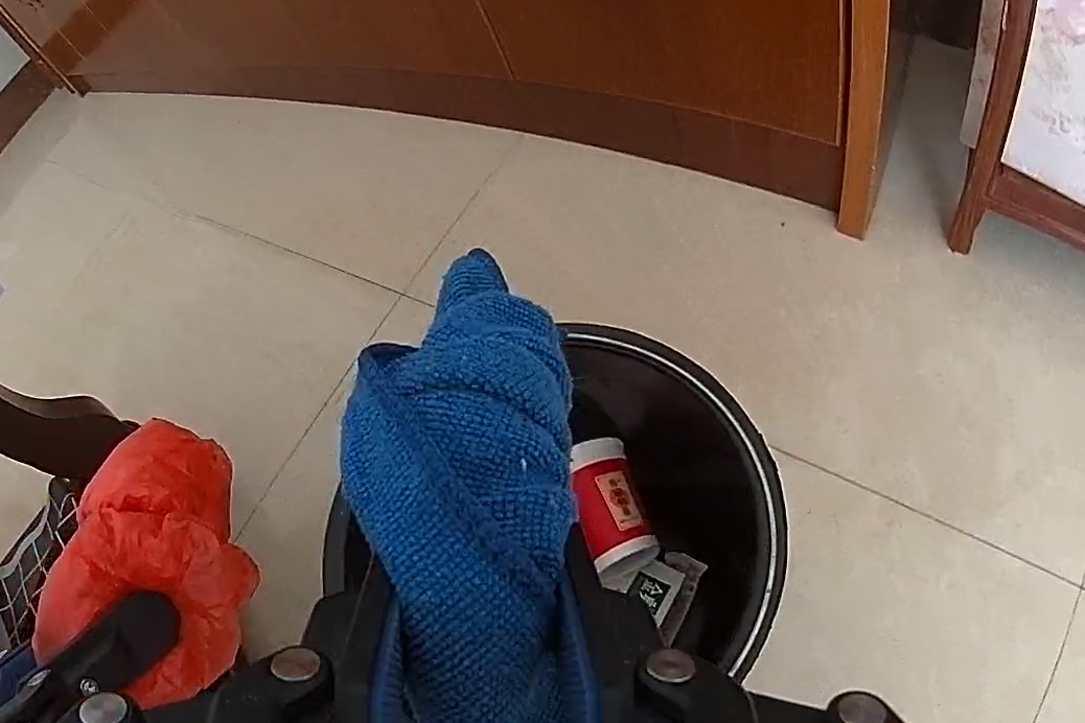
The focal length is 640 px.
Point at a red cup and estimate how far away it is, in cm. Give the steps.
Pixel: (617, 530)
Opposite edges: (585, 442), (632, 571)
Size in the image = sqrt((632 - 585)^2 + (571 - 442)^2) = 137 px
Actual size: about 9.0 cm
Depth = focal length * actual size / size in the image = 640 * 9.0 / 137 = 42.0 cm
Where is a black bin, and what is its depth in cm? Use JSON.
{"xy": [698, 459], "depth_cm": 36.3}
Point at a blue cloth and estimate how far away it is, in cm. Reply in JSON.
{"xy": [455, 430], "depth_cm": 11.3}
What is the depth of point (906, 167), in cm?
57.7
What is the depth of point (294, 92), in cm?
103.7
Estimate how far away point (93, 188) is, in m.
1.30
